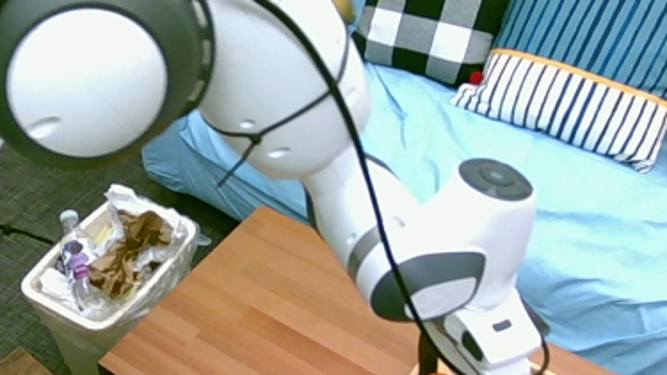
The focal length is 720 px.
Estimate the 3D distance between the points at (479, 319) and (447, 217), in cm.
13.6
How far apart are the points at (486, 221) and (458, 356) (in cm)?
20.6
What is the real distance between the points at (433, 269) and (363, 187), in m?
0.114
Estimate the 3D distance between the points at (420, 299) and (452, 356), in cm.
18.5
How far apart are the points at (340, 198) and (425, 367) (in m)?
0.300
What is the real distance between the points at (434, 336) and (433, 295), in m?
0.195
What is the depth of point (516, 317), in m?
0.720
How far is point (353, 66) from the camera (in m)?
0.469
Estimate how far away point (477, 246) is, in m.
0.646
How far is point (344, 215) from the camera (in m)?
0.689
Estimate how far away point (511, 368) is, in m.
0.718
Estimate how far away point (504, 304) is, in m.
0.722
